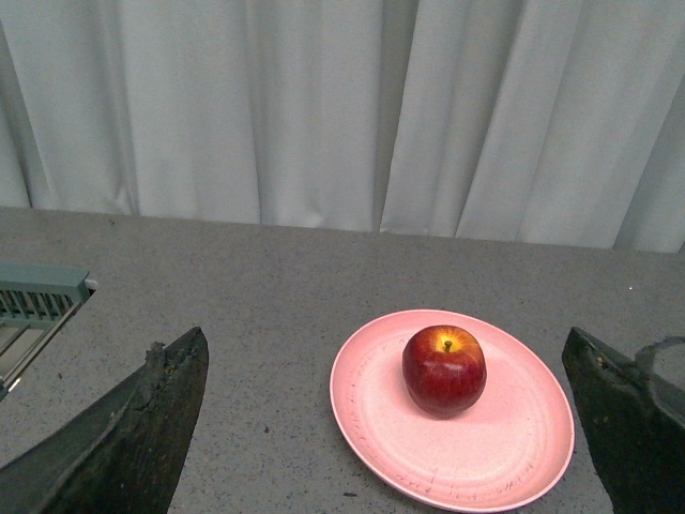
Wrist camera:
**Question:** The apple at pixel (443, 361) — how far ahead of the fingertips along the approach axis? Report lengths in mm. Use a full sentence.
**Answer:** Ignoring sideways offset, the apple at pixel (443, 361) is ahead of the fingertips along the gripper's axis by 204 mm.

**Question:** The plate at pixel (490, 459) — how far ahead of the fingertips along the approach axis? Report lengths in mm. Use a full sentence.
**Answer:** Ignoring sideways offset, the plate at pixel (490, 459) is ahead of the fingertips along the gripper's axis by 157 mm.

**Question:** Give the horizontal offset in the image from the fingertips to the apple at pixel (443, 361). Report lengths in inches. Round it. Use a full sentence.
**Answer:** The arm's lateral step to align the jaws with the apple at pixel (443, 361) is 3 in to the right.

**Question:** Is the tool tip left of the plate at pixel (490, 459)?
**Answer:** yes

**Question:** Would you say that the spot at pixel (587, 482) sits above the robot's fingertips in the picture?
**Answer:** No.

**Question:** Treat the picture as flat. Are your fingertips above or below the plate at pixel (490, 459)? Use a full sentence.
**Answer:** The fingertips appear above the plate at pixel (490, 459) in the picture.

